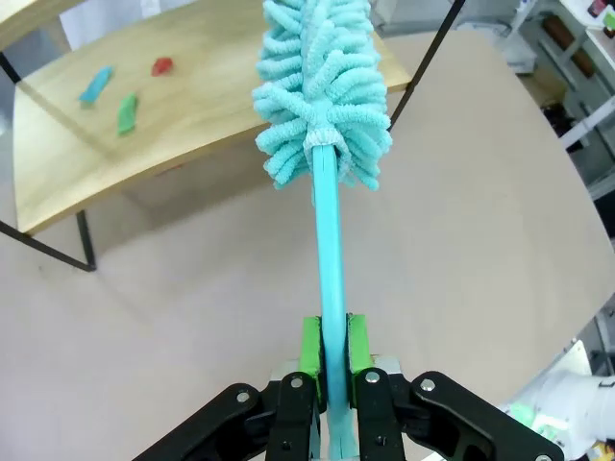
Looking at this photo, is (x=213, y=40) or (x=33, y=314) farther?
(x=33, y=314)

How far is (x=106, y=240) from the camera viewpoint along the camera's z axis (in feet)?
1.290

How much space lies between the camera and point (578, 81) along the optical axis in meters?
2.048

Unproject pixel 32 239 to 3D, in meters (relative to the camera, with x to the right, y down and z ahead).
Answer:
(-0.254, 0.002, 0.243)

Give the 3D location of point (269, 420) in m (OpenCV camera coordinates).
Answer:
(-0.013, 0.057, 0.097)

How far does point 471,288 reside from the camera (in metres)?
0.439

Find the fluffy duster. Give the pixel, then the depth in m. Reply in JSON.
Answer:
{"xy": [322, 86], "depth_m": 0.132}

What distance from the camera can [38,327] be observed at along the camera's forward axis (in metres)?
0.347

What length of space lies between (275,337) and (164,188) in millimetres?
234

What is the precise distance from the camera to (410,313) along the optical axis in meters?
0.419

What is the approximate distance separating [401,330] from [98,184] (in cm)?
36.5

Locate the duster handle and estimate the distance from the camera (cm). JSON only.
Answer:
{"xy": [331, 240], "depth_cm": 13.3}

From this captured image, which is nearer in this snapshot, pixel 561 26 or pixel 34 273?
pixel 34 273

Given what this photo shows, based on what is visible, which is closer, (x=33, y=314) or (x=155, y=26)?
(x=155, y=26)

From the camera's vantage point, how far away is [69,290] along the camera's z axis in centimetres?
36.8

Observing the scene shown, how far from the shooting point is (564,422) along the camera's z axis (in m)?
0.453

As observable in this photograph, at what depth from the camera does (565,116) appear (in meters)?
1.831

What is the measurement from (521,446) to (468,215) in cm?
44.5

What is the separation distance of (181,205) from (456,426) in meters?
0.405
